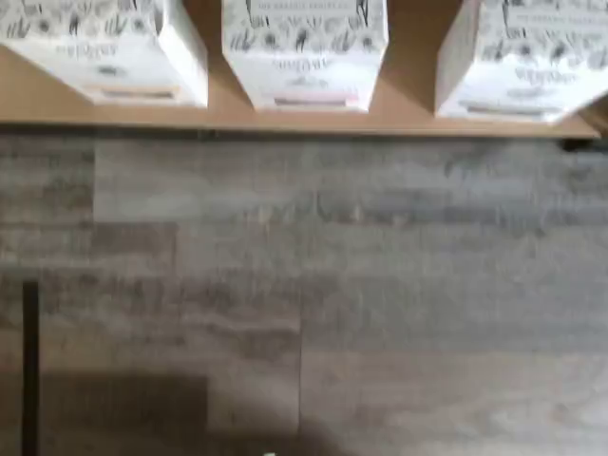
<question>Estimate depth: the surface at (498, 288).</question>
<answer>65.7 centimetres</answer>
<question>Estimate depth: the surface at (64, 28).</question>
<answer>42.7 centimetres</answer>
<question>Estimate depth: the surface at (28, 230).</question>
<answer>68.1 centimetres</answer>
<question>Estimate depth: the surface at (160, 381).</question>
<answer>66.6 centimetres</answer>
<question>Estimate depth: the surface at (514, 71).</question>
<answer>43.5 centimetres</answer>
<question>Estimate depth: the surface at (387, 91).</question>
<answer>60.2 centimetres</answer>
